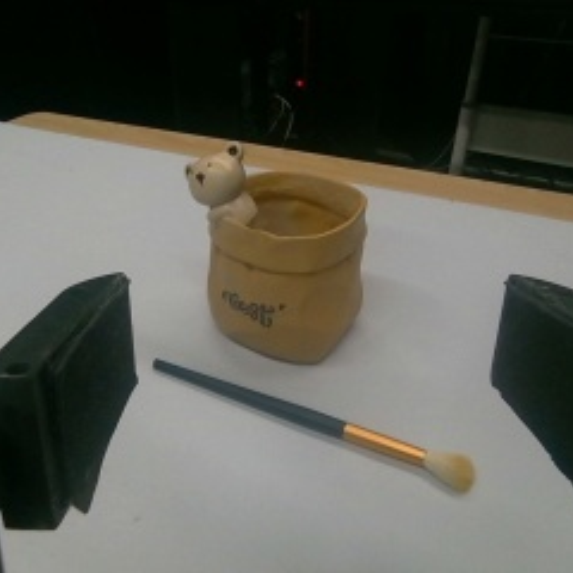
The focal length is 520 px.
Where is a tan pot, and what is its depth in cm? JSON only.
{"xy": [282, 287], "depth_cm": 24.0}
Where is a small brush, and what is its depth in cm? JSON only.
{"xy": [313, 421], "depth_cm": 23.2}
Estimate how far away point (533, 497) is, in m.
0.20
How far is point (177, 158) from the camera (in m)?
0.51
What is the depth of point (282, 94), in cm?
200.6
